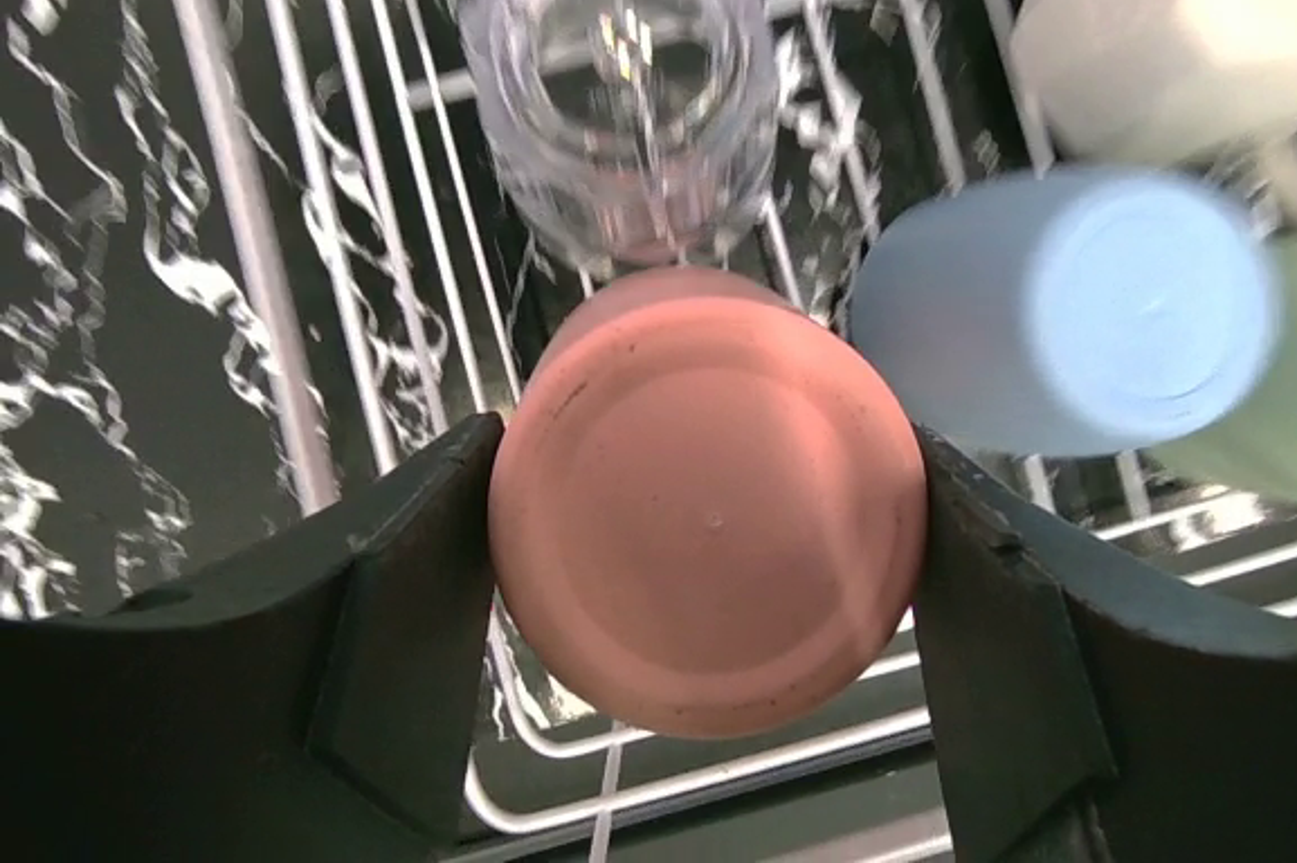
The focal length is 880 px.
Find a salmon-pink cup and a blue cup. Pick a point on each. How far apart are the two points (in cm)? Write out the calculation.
Salmon-pink cup: pixel (706, 491), depth ≈ 11.1 cm
Blue cup: pixel (1082, 311), depth ≈ 16.8 cm
Difference across the image ≈ 7.5 cm
Depth difference = 16.8 - 11.1 = 5.7 cm
Straight-line distance = √(difference across the image² + depth difference²) = √(7.5² + 5.7²) = 9.4 cm
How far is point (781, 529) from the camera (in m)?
0.112
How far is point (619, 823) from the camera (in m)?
0.285
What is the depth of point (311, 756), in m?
0.070
